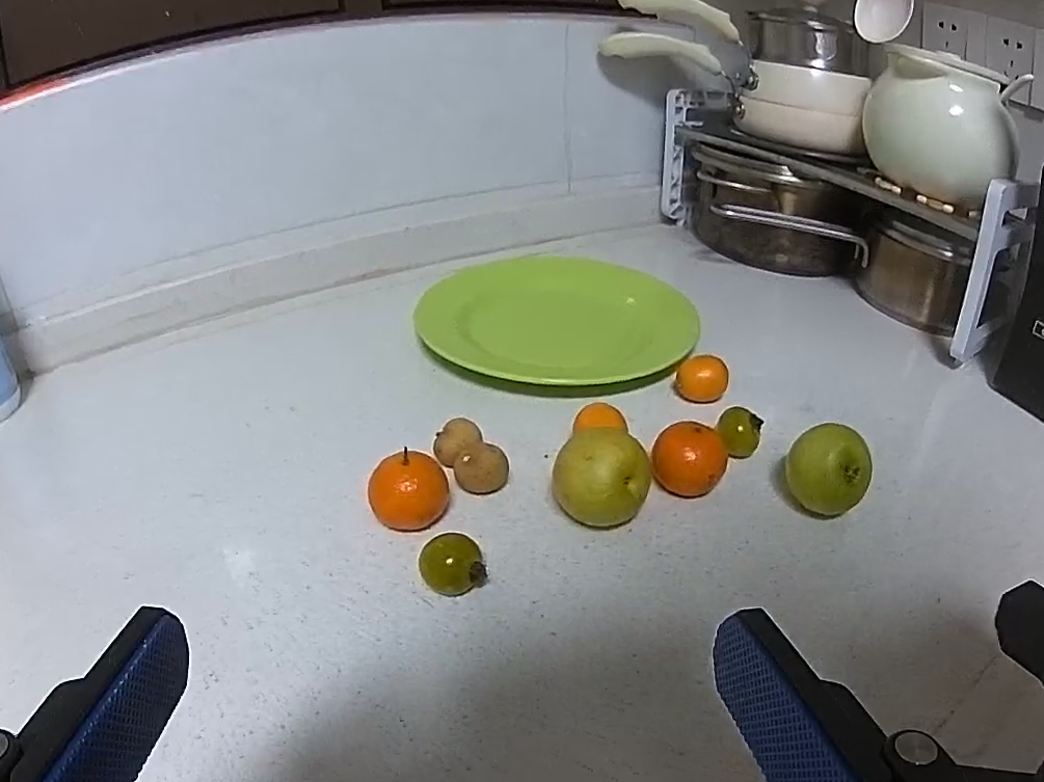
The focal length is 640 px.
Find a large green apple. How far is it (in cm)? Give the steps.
Location: (599, 478)
Edges: (552, 477), (651, 477)
Size in the image = 651 − 552 = 99 px
Real size ≈ 5.0 cm
Depth = focal length × real size ÷ size in the image = 640 × 5.0 ÷ 99 = 32.3 cm
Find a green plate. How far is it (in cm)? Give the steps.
Location: (536, 319)
Edges: (415, 311), (698, 331)
Size in the image = √((698 − 415)² + (331 − 311)²) = 284 px
Real size ≈ 21.8 cm
Depth = focal length × real size ÷ size in the image = 640 × 21.8 ÷ 284 = 49.1 cm
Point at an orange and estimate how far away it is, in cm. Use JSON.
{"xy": [692, 459], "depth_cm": 31.8}
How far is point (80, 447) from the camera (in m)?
0.41
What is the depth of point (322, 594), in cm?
29.4
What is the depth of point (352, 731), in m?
0.23
